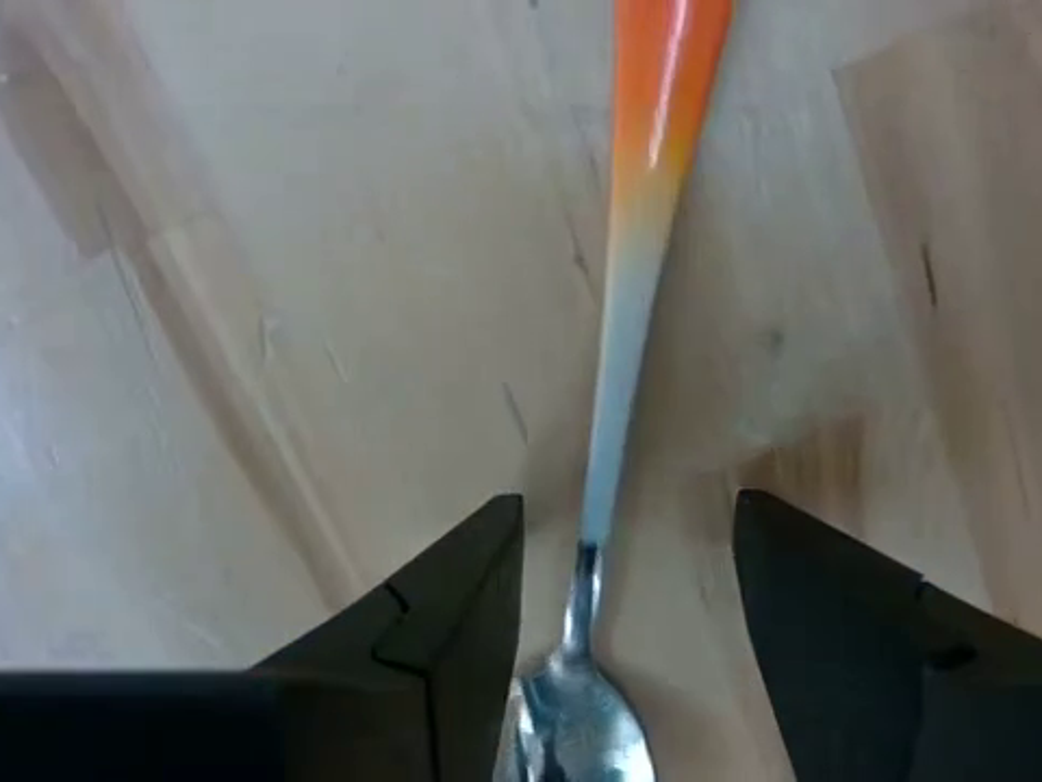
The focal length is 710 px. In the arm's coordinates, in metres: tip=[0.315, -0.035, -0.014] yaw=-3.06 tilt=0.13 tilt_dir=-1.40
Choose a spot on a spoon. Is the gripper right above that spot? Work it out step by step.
Spoon: pixel (578, 741)
Spot straight below the gripper: (632, 516)
Gap right in the image ~ -0.009 m
Gap up in the image ~ -0.038 m
Image right, in the arm's axes = (cos(yaw), sin(yaw)) = (cos(-3.06), sin(-3.06)) = (-0.997, -0.082)
Image up, in the arm's axes = (-sin(yaw), cos(yaw)) = (0.082, -0.997)
Move = gap right * image right + gap up * image up = -0.009 * (-0.997, -0.082) + (-0.038) * (0.082, -0.997) = (0.006, 0.039) m
New position = tip + move = (0.315, -0.035) + (0.006, 0.039) = (0.321, 0.004) m
Length of the move = sqrt(0.006**2 + 0.039**2) = 0.039 m
Lined up (within 0.02 m)? 0.039 >= 0.02, so no
